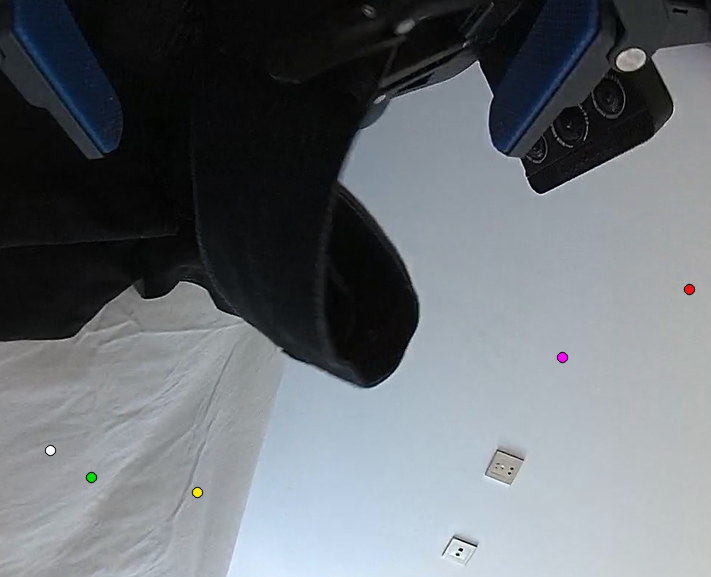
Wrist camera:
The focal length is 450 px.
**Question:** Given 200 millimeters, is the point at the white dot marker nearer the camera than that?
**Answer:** no

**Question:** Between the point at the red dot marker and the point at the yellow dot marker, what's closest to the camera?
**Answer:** the point at the yellow dot marker

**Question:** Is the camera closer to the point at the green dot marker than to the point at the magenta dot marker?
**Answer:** yes

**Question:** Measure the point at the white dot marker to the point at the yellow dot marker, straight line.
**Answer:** 248 millimeters

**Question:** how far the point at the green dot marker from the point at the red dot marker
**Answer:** 1427 millimeters

